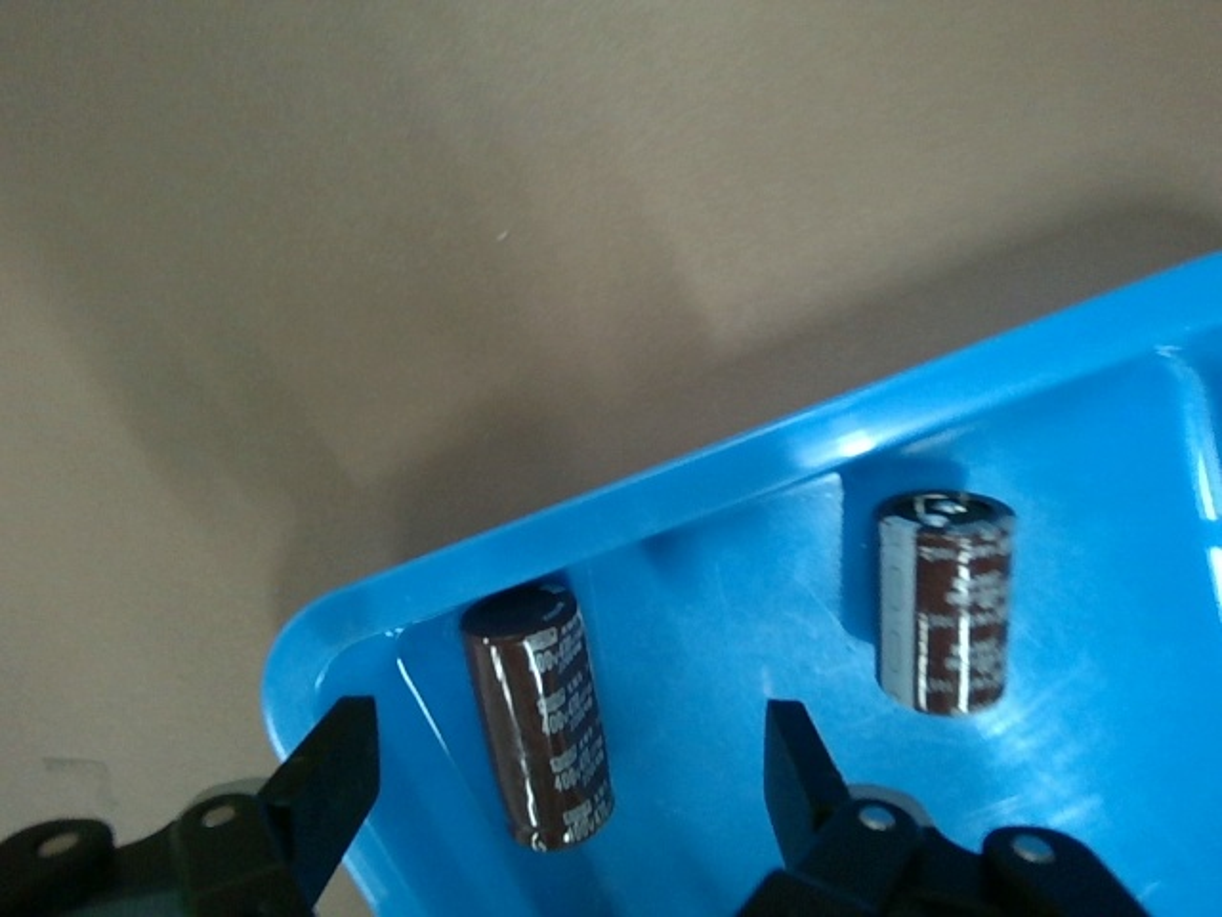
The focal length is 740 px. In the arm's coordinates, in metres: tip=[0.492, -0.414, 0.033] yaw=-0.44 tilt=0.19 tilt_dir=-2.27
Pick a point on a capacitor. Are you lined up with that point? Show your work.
Capacitor: pixel (524, 635)
Spot straight below the gripper: (578, 699)
Error right in the image ≈ -0.011 m
Error up in the image ≈ 0.020 m
Image right, in the arm's axes = (cos(yaw), sin(yaw)) = (cos(-0.44), sin(-0.44)) = (0.905, -0.426)
Image up, in the arm's axes = (-sin(yaw), cos(yaw)) = (0.426, 0.905)
Move = error right * image right + error up * image up = -0.011 * (0.905, -0.426) + 0.020 * (0.426, 0.905) = (-0.001, 0.023) m
New position = tip + move = (0.492, -0.414) + (-0.001, 0.023) = (0.491, -0.391) m
Length of the move = sqrt((-0.001)^2 + 0.023^2) = 0.023 m
Lined up (within 0.02 m)? 0.023 >= 0.02, so no
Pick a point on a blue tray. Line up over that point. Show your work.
Blue tray: pixel (715, 568)
Spot straight below the gripper: (578, 699)
Error right in the image ≈ 0.035 m
Error up in the image ≈ 0.026 m
Image right, in the arm's axes = (cos(yaw), sin(yaw)) = (cos(-0.44), sin(-0.44)) = (0.905, -0.426)
Image up, in the arm's axes = (-sin(yaw), cos(yaw)) = (0.426, 0.905)
Move = error right * image right + error up * image up = 0.035 * (0.905, -0.426) + 0.026 * (0.426, 0.905) = (0.043, 0.009) m
New position = tip + move = (0.492, -0.414) + (0.043, 0.009) = (0.535, -0.405) m
Length of the move = sqrt(0.043^2 + 0.009^2) = 0.044 m
Lined up to begin with (within 0.02 m)? 0.044 >= 0.02, so no
